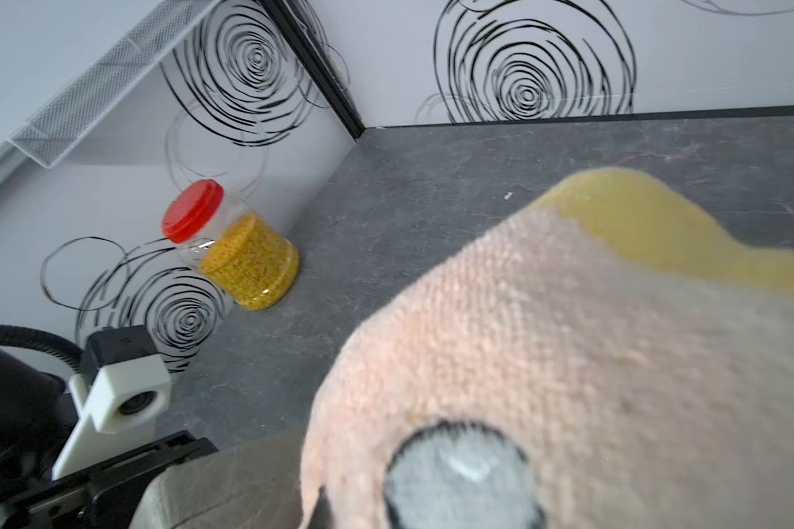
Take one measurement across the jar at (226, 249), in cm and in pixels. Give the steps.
Real size ≈ 12.2 cm
Opposite edges: (205, 275), (257, 214)
Size in the image = sqrt((257 - 205)^2 + (275 - 214)^2) = 80 px
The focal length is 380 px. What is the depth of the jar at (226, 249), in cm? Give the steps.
Distance = focal length * real size / size in the image = 380 * 12.2 / 80 = 58.0 cm
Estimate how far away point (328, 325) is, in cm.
56.7
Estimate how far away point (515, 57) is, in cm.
56.8
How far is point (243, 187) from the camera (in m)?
0.786
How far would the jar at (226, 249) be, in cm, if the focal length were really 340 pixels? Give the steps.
Distance = focal length * real size / size in the image = 340 * 12.2 / 80 = 51.9 cm
